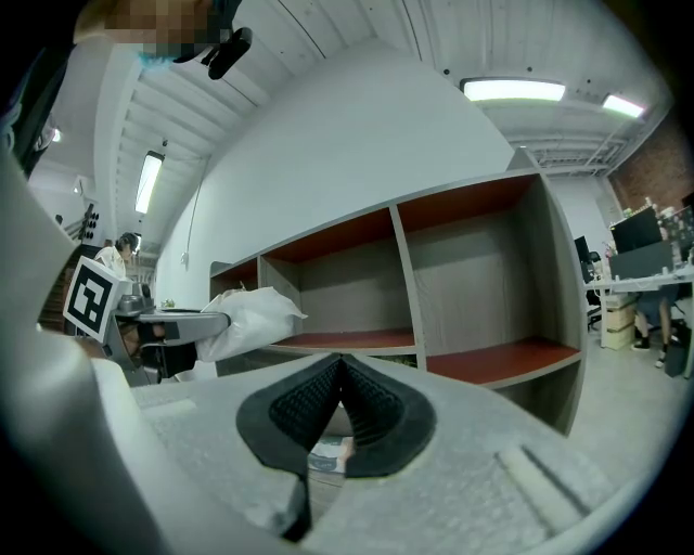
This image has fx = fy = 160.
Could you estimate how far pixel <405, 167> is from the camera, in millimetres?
Maybe 347 mm.
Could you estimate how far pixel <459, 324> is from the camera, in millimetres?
Maybe 274 mm.
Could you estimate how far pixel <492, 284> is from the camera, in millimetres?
Maybe 252 mm.
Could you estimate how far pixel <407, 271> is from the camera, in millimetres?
Maybe 210 mm.
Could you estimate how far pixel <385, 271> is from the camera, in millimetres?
Maybe 353 mm.
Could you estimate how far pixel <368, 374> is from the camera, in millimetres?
Maybe 78 mm.
